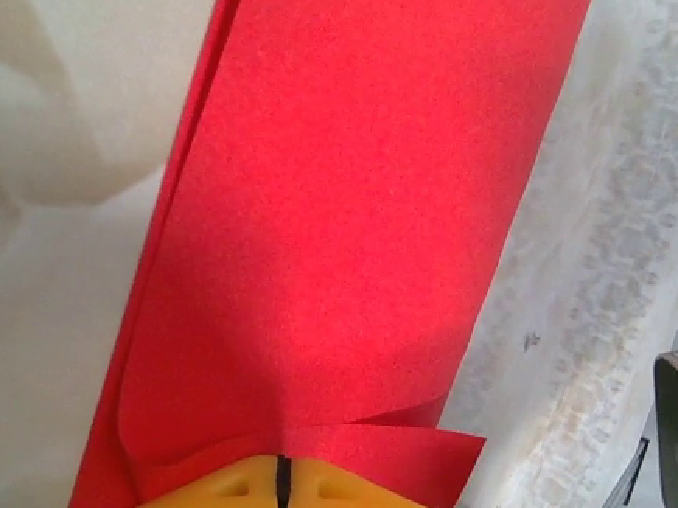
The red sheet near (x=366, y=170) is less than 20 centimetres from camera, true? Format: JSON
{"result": true}
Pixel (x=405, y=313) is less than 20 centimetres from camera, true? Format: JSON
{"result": true}
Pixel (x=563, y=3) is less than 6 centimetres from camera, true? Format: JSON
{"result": false}
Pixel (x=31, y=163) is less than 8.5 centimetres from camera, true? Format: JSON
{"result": true}
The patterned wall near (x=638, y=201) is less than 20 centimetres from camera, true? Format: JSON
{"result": false}
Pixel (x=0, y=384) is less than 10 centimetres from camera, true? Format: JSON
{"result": true}
